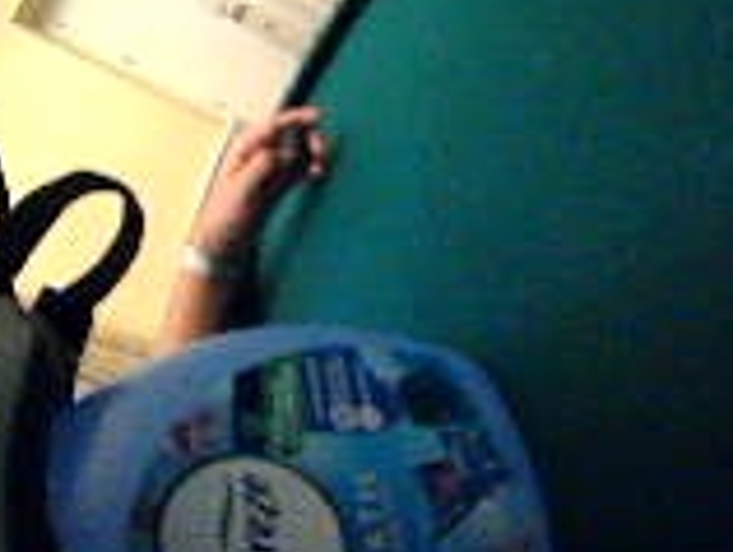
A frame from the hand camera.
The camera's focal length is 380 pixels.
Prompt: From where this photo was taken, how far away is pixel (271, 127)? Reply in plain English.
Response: Pixel (271, 127) sits 14.0in from the camera.

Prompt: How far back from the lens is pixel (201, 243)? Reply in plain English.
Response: The scene depth at pixel (201, 243) is 13.5in.

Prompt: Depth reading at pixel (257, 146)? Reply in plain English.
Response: Relative to the camera, pixel (257, 146) sits at a depth of 14.1in.

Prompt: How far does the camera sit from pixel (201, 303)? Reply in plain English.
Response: Along the camera's viewing axis, pixel (201, 303) is 13.9in out.

